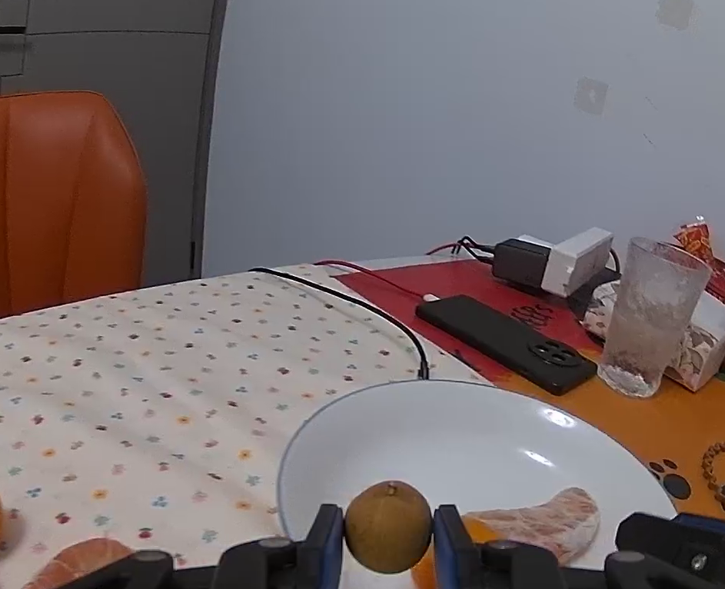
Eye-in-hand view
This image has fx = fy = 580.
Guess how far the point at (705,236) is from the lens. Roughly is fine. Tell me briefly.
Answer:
Estimated at 69 cm.
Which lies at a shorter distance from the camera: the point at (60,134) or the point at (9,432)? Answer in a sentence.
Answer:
The closer one is the point at (9,432).
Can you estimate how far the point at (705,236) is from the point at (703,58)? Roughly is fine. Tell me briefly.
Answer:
Around 27 cm.
